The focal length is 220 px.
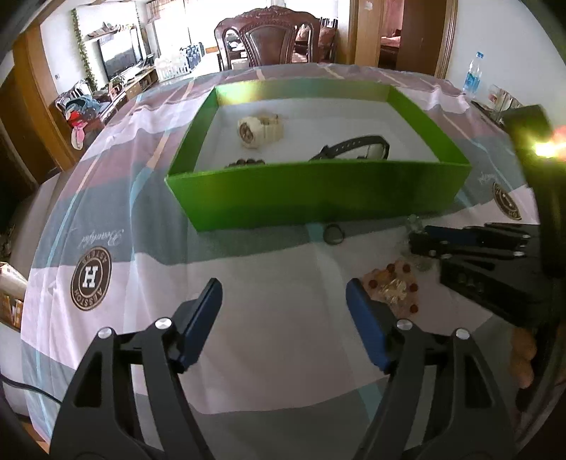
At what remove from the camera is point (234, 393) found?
11.9 cm

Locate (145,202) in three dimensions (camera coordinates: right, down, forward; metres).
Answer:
(-0.158, -0.025, 0.214)

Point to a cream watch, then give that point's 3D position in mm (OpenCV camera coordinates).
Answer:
(260,130), at (-28, -113, 246)

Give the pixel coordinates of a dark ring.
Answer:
(333, 234)

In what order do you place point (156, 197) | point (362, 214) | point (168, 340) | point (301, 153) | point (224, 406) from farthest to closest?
point (301, 153) → point (156, 197) → point (362, 214) → point (224, 406) → point (168, 340)

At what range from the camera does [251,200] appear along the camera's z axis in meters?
0.170

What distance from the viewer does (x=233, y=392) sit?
0.391ft

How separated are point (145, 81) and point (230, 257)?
4.659 m

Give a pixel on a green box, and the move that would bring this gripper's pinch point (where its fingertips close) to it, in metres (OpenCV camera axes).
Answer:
[318,198], offset (0.029, -0.055, 0.043)

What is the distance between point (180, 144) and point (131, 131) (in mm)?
336

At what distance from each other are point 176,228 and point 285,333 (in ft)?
0.482

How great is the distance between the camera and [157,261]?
0.577 ft

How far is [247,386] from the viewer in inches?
4.82

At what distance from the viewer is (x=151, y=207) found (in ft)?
0.705

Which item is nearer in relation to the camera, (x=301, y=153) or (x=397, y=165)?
(x=397, y=165)

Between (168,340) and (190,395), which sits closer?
(168,340)

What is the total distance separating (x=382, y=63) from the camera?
2776 mm

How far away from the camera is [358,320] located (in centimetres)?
9.3

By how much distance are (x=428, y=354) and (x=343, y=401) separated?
97 mm

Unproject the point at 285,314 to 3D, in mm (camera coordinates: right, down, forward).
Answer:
(2, 69, 156)
